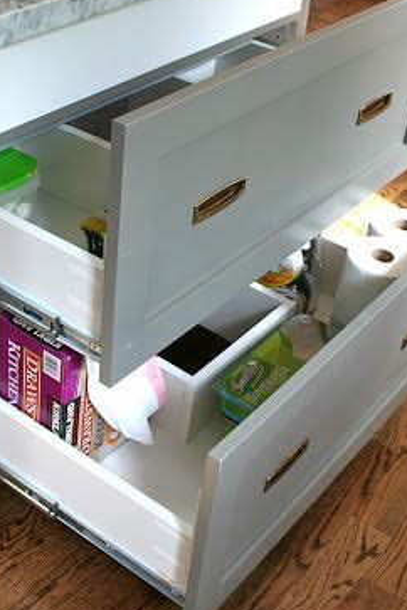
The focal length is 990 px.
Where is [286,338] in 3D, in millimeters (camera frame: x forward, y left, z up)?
(1575, -133, -53)

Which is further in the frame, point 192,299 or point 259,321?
point 259,321

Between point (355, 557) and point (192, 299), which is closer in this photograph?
point (192, 299)

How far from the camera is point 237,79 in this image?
1091 mm

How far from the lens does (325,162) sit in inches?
56.0

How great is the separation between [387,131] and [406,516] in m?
0.63

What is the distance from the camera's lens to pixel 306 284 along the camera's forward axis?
5.73ft

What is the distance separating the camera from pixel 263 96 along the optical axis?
1156mm

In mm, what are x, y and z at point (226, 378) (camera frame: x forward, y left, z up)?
(1474, -34, -110)

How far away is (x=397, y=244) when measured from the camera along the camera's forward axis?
1733mm

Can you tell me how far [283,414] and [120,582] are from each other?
15.4 inches

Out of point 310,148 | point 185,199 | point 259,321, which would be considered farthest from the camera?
point 259,321

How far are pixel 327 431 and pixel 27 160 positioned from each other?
1.99 ft

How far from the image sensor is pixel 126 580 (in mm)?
1446

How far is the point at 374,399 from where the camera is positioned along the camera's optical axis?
163 cm

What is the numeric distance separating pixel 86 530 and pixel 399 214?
0.86 metres

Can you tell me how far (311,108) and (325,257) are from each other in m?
0.49

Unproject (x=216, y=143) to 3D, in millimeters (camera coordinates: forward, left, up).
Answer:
(1119, -14, 184)

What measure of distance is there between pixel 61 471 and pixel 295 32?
0.91 m

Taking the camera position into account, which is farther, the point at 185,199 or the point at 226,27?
the point at 226,27

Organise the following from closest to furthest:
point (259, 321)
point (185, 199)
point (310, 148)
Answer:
point (185, 199) < point (310, 148) < point (259, 321)

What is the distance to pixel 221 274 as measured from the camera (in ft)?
4.22

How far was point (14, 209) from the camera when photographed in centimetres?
150
